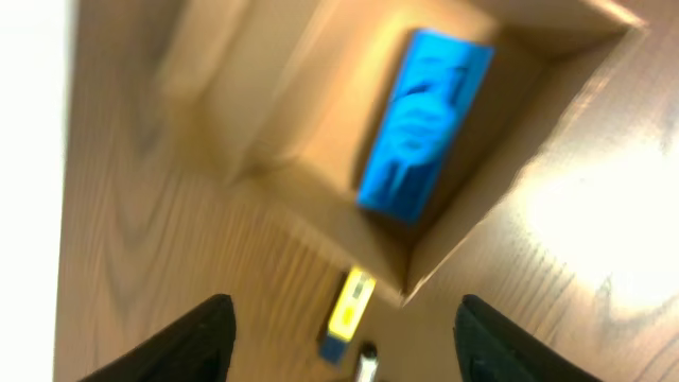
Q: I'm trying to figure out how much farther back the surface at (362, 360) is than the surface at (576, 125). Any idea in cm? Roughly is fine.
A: 7 cm.
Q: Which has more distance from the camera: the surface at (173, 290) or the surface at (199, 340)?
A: The surface at (173, 290).
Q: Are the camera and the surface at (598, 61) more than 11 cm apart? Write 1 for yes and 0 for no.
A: 1
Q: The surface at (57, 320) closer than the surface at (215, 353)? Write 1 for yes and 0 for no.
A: 0
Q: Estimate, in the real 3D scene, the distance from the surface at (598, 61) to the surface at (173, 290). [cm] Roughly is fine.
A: 42 cm.
